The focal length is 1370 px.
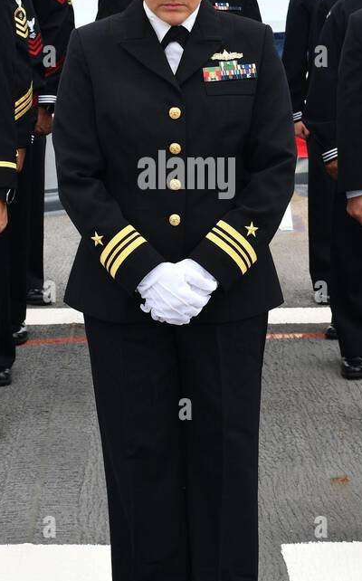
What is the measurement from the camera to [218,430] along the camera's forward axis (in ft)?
11.1

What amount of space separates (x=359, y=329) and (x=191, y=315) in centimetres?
323

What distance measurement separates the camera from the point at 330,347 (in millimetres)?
6772

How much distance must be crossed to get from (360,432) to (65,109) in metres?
2.64

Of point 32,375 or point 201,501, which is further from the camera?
point 32,375

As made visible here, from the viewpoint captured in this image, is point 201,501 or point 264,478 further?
point 264,478

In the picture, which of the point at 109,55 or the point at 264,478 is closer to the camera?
the point at 109,55

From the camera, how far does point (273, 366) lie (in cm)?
646

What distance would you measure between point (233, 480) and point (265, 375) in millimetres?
2949

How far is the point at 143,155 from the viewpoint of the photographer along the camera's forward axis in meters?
3.28

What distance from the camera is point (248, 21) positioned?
11.0 feet

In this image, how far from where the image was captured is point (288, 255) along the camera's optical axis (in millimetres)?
8904

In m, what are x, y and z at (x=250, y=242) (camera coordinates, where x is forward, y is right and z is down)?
(3.26, 0.17, -0.12)

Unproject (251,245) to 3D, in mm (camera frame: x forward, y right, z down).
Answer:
(3260, 167, -107)

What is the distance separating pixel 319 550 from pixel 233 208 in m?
1.50

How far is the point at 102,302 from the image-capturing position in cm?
335

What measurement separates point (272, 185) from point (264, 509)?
5.74 feet

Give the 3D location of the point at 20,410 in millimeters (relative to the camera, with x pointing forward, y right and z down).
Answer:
(5863, -683, 509)

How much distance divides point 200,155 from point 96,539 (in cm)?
167

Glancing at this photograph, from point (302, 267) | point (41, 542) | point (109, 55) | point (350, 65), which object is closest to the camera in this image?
point (109, 55)

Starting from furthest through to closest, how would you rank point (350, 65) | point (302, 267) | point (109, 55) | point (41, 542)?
1. point (302, 267)
2. point (350, 65)
3. point (41, 542)
4. point (109, 55)

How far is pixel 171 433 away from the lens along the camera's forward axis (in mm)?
3428

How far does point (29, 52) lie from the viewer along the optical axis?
5.69 metres
